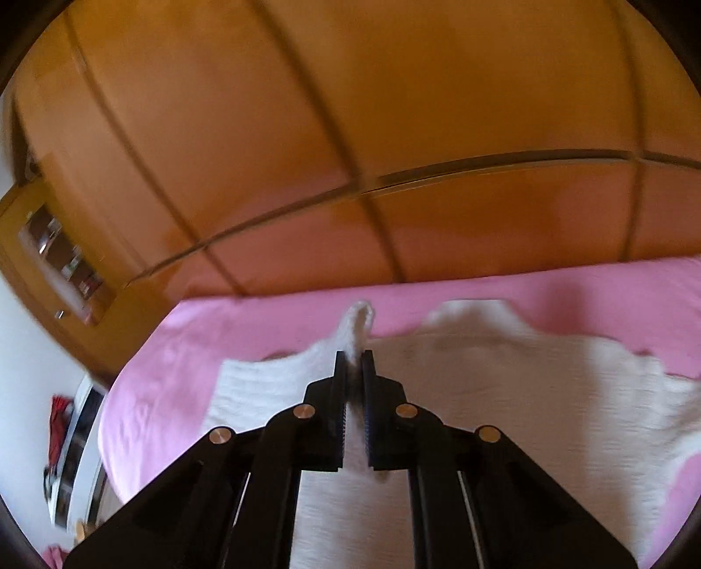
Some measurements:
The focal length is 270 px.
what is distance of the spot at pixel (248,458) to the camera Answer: The depth at the spot at pixel (248,458) is 6.5 cm.
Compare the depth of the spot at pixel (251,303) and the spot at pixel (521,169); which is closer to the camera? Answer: Of the spot at pixel (251,303) and the spot at pixel (521,169), the one in front from the camera's view is the spot at pixel (521,169).
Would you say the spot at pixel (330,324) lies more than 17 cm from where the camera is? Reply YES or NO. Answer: YES
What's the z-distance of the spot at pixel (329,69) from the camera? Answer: The estimated depth of the spot at pixel (329,69) from the camera is 19.2 cm.
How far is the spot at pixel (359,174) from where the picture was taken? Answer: Relative to the camera, the spot at pixel (359,174) sits at a depth of 27.9 cm.
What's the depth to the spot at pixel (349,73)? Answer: From the lens, the spot at pixel (349,73) is about 19.1 cm away.
